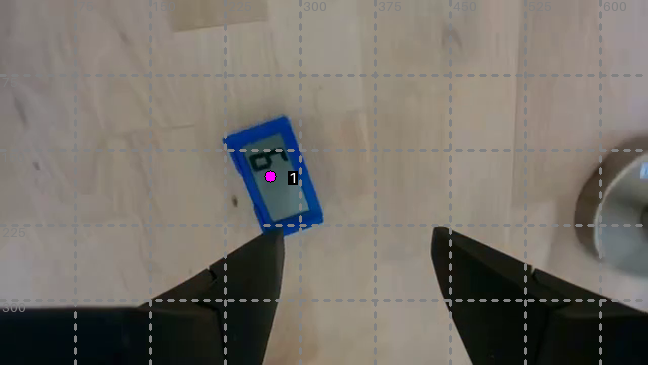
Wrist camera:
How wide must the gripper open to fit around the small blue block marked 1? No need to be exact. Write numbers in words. Three centimetres.
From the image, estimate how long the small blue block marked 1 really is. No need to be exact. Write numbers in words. Six centimetres.
